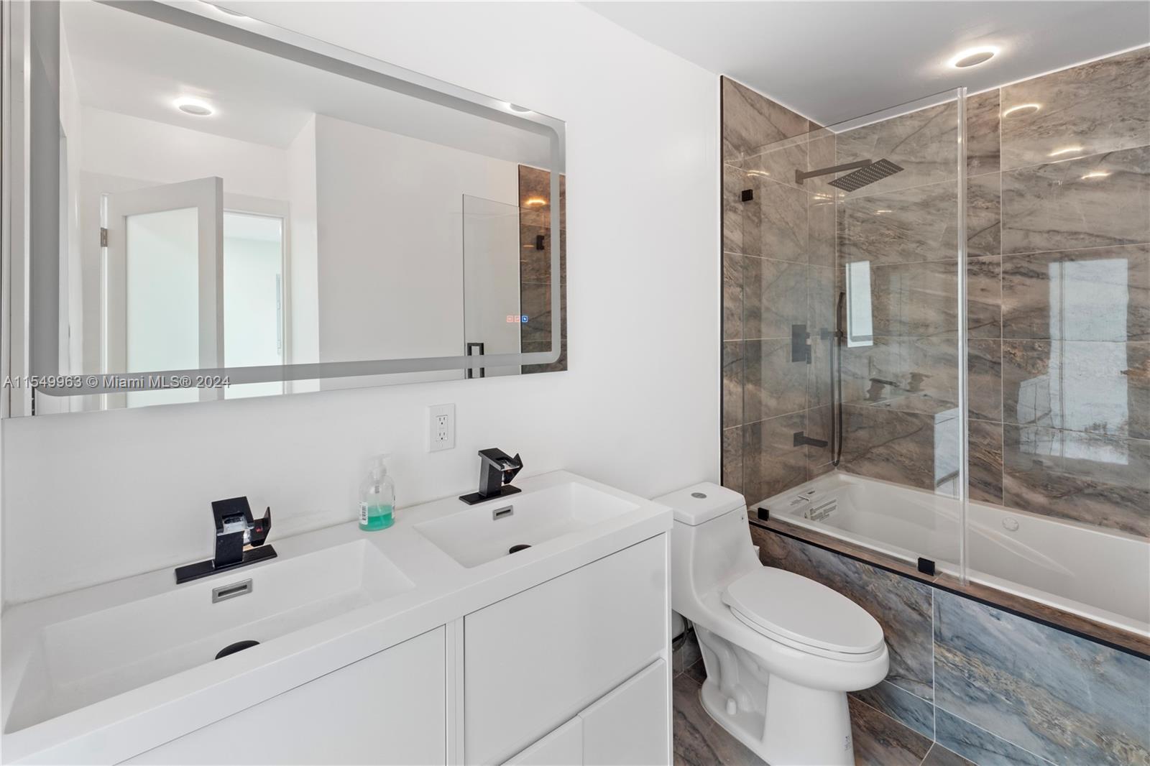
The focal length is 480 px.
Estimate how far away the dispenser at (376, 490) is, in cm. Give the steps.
Edges: (379, 457), (376, 531)
Real size ≈ 17.7 cm
Apparent size = √((379 − 376)² + (531 − 457)²) = 74 px
Depth = focal length × real size / apparent size = 480 × 17.7 / 74 = 114.8 cm
